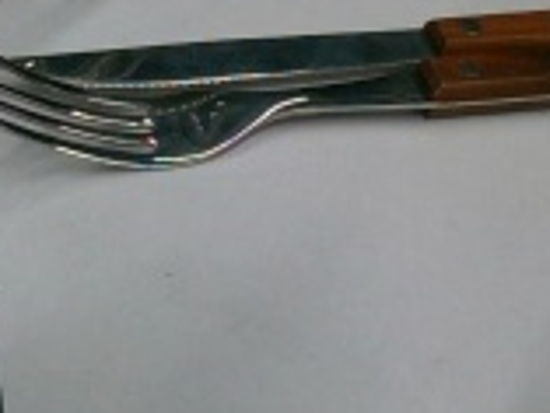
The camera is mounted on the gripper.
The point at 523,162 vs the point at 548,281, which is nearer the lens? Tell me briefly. The point at 548,281 sits closer.
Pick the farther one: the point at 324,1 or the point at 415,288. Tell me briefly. The more distant is the point at 324,1.
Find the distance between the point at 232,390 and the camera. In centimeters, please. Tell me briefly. Maybe 13.7 centimetres.
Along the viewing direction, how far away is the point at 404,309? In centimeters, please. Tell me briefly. Its depth is about 15.1 centimetres.
